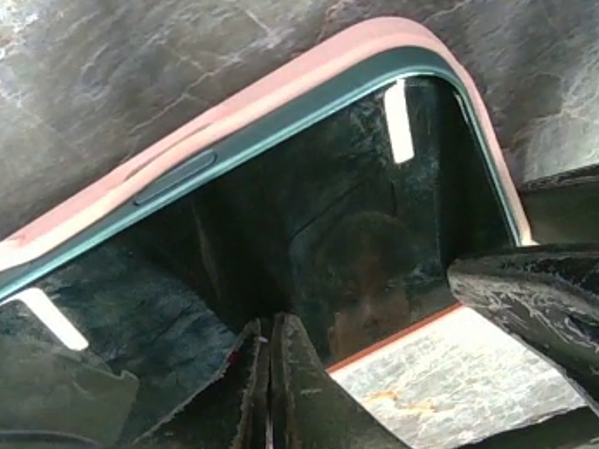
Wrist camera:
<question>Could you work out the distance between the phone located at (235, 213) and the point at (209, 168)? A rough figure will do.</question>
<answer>12 mm</answer>
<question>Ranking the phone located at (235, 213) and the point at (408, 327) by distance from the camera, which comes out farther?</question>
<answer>The farther one is the point at (408, 327).</answer>
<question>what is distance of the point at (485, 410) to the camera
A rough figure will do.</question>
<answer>209 mm.</answer>
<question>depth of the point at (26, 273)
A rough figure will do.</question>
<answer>The camera is 124 mm from the point at (26, 273).</answer>
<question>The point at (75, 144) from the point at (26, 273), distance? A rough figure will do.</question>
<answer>They're about 26 mm apart.</answer>
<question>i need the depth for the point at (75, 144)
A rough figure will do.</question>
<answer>I'd say 127 mm.</answer>
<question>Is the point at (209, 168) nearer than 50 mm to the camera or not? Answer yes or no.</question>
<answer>no</answer>
